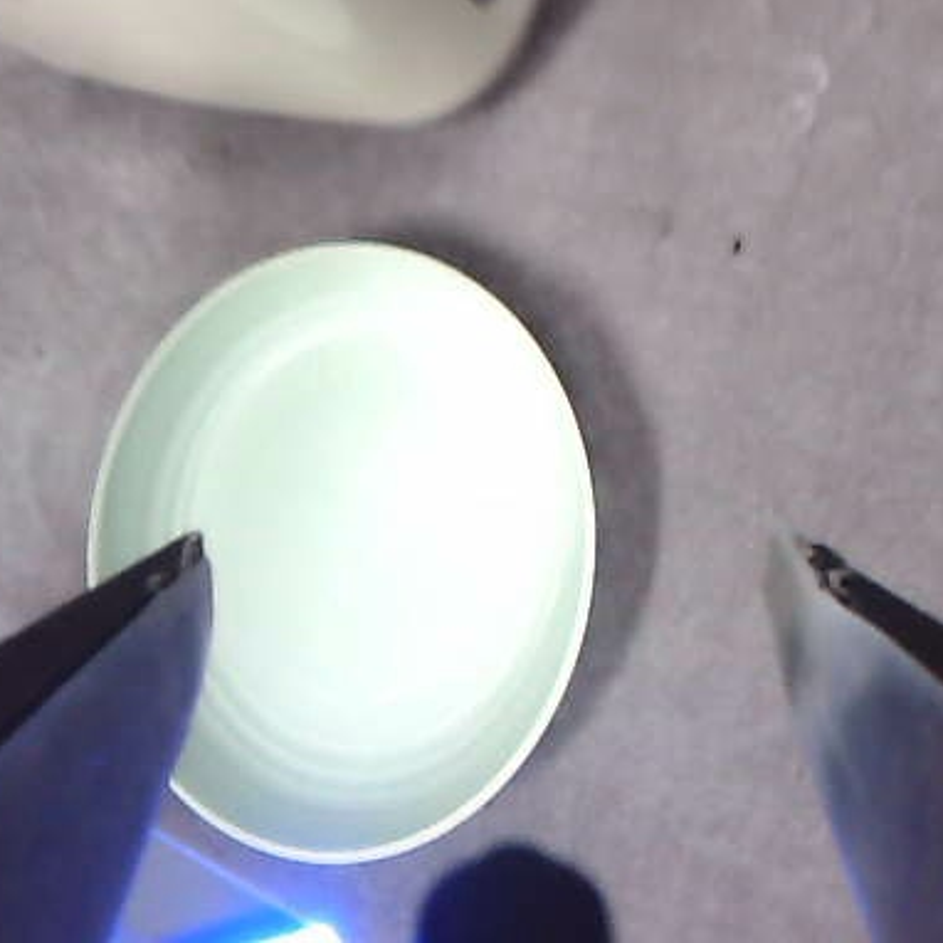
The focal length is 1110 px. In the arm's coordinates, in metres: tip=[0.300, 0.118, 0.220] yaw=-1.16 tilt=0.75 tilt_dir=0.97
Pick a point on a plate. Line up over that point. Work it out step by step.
Plate: at (344, 549)
Spot straight below the gripper: (814, 606)
Gap right in the image ≈ -0.155 m
Gap up in the image ≈ 0.019 m
Image right, in the arm's axes = (cos(yaw), sin(yaw)) = (cos(-1.16), sin(-1.16)) = (0.399, -0.917)
Image up, in the arm's axes = (-sin(yaw), cos(yaw)) = (0.917, 0.399)
Move = gap right × image right + gap up × image up = -0.155 × (0.399, -0.917) + 0.019 × (0.917, 0.399) = (-0.044, 0.150) m
Goal = tip + move = (0.300, 0.118) + (-0.044, 0.150) = (0.256, 0.268) m
Length of the move = √((-0.044)² + 0.150²) = 0.156 m
Lined up before the move (within 0.02 m)? 0.156 ≥ 0.02, so no
